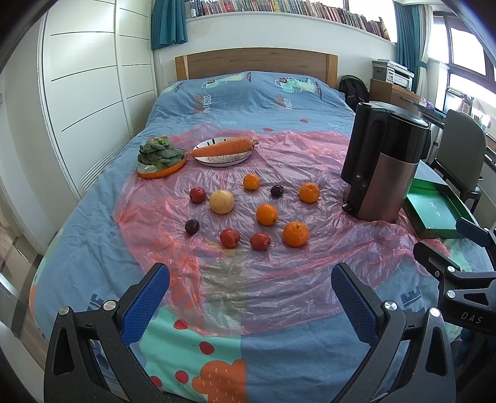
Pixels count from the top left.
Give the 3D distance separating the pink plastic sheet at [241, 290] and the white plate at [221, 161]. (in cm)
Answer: 38.3
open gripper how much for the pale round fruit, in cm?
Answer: 4.9
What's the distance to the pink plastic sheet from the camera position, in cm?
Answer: 25.6
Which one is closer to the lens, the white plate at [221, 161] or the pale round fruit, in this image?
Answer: pale round fruit
